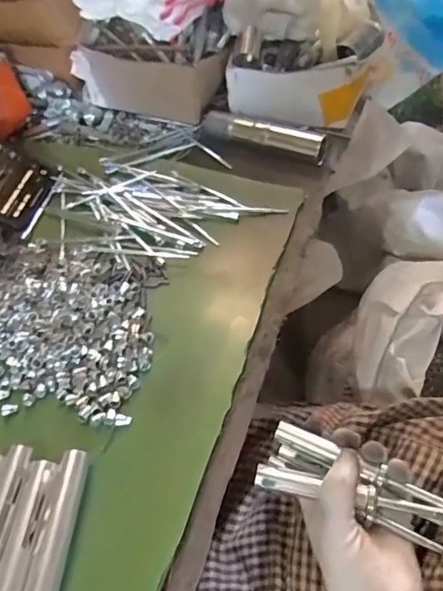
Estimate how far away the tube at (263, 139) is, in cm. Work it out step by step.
Edge pixels: (203, 118), (326, 150)
Real size ≈ 12.5 cm
Size in the image = √((326 - 203)² + (150 - 118)²) = 127 px
Focal length ≈ 490 px
Distance from the camera = focal length · real size / size in the image = 490 · 12.5 / 127 = 48.2 cm
